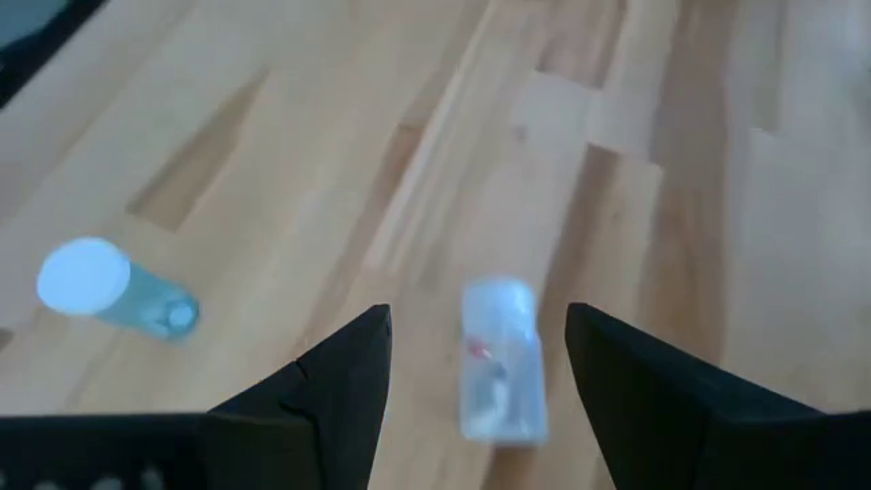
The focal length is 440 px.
Measuring distance in pixels from the image's bottom edge, which of the white cap near [83, 279] or the bottle near [504, 402] is farther?
Answer:
the white cap
When the white cap near [83, 279] is pulled away from the bottle near [504, 402], which side of the white cap near [83, 279] goes last, right or left?
Answer:
right
After a left-right flip of the image, is the white cap near [83, 279] to the left or right of the bottle near [504, 402]?
Answer:
right
Trimming the picture strip by strip from its bottom, does the white cap near [83, 279] survive longer than the bottle near [504, 402]?
Answer:
yes
